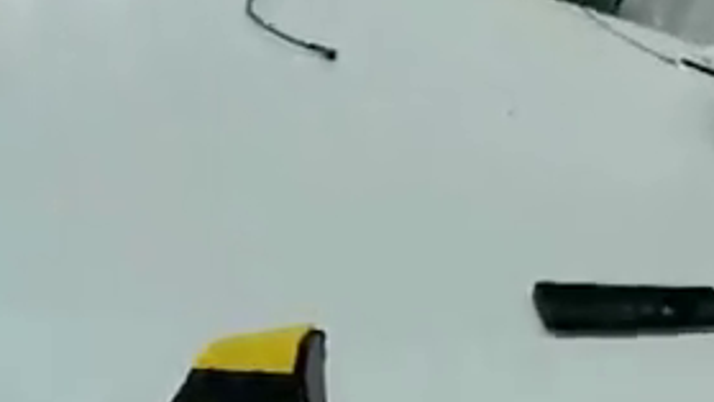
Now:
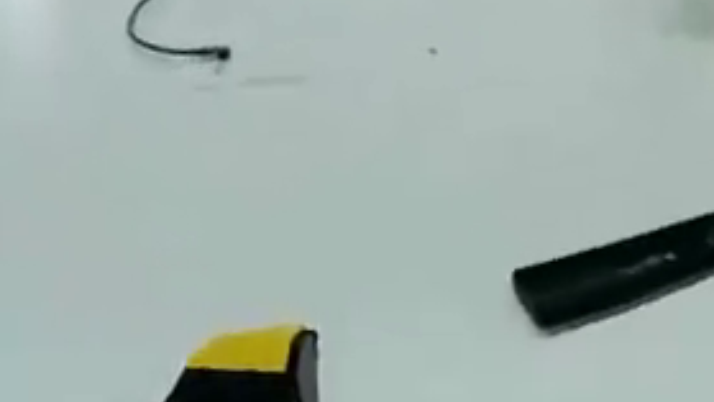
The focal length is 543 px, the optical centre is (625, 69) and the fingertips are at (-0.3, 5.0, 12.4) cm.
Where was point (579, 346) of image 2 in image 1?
[582, 364]
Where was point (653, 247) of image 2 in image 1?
[655, 298]
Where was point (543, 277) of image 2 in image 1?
[560, 293]
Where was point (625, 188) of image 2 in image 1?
[644, 252]
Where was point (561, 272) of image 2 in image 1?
[576, 294]
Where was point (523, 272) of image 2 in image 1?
[544, 285]
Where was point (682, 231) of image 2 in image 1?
[680, 293]
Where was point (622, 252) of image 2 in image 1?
[629, 294]
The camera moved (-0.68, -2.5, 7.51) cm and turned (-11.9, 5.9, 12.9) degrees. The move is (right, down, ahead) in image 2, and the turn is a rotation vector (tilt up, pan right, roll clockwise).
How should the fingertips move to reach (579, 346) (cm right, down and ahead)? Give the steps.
Same point in image 1: (582, 364)
Lens distortion: noticeable, but triangulation still works here
With the camera's turn undone = (582, 364) rotated by (11.9, -5.9, -12.9) degrees = (582, 241)
Disparity in y = 241 - 346 = -105 px
Pixels from centre = 241 - 69 = 172 px
Depth = (focal length * move down - pixels from centre * move ahead) / disparity = (543 * (-2.5) - 172 * 7.51) / (-105) = (-1357.5 - 1291.72) / (-105) = -2649.22 / (-105) = 25.2 cm
Right of the camera: about -2.3 cm
Down from the camera: about 14.2 cm
From the fingertips = (right, down, depth) - fingertips = (-2.3, 14.2, 25.2) - (-0.3, 5.0, 12.4) = (-2.0, 9.2, 12.8) cm
Between the fingers? no
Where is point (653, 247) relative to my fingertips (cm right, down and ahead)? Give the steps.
Same point in image 1: (655, 298)
Lens distortion: too large to triangulate
Depth by eye: about 30.8 cm
Right of the camera: about 1.7 cm
Down from the camera: about 10.5 cm
From the fingertips = (right, down, depth) - fingertips = (1.7, 10.5, 30.8) - (-0.3, 5.0, 12.4) = (2.0, 5.5, 18.4) cm
Between the fingers? no
